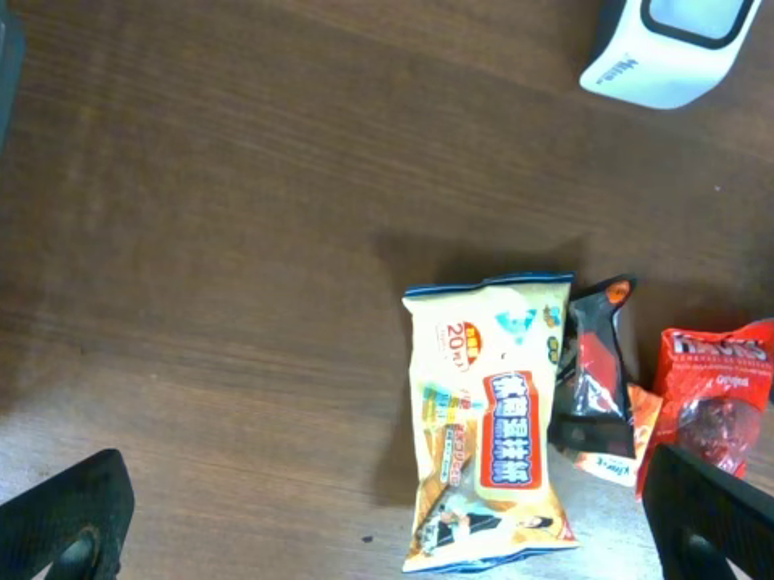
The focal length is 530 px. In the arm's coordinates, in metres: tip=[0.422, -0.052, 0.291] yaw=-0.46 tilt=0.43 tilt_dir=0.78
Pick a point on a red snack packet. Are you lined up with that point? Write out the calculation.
Red snack packet: at (715, 379)
Going straight down, the gripper lands at: (331, 316)
Error right in the picture ~ 0.292 m
Error up in the picture ~ -0.047 m
Picture right, in the arm's axes = (cos(yaw), sin(yaw)) = (cos(-0.46), sin(-0.46)) = (0.896, -0.444)
Picture up, in the arm's axes = (-sin(yaw), cos(yaw)) = (0.444, 0.896)
Move = error right * picture right + error up * picture up = 0.292 * (0.896, -0.444) + (-0.047) * (0.444, 0.896) = (0.241, -0.172) m
New position = tip + move = (0.422, -0.052) + (0.241, -0.172) = (0.663, -0.224) m
Length of the move = sqrt(0.241**2 + (-0.172)**2) = 0.296 m
Lined up (within 0.02 m)? 0.296 >= 0.02, so no
